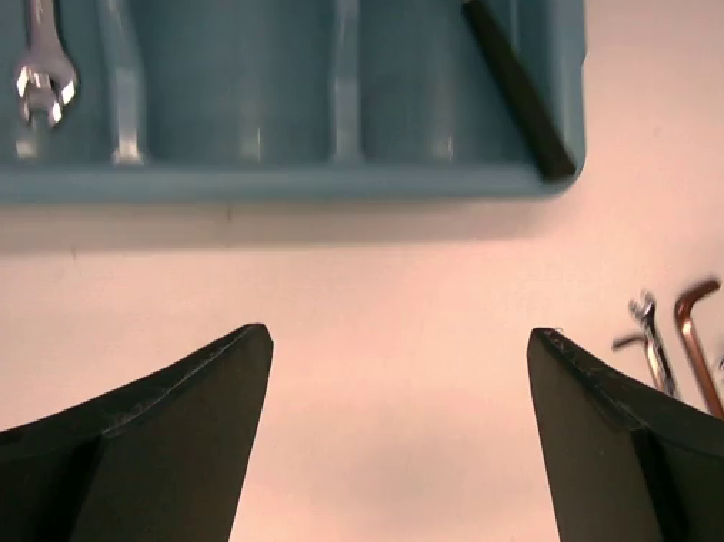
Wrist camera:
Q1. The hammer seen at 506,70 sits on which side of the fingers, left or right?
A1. Right, that's it.

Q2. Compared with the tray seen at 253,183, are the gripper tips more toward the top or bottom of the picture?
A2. The gripper tips are closer to the bottom edge than the tray seen at 253,183.

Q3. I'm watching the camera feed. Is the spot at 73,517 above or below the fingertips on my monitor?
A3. In the camera image, the spot at 73,517 is below the fingertips.

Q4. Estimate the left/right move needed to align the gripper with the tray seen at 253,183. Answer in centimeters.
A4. Around 7.8 centimeters left.

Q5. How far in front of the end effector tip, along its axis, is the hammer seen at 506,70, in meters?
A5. 0.208 meters in the pointing direction.

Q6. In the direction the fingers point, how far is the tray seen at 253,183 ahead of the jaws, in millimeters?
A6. Around 131 millimeters to go.

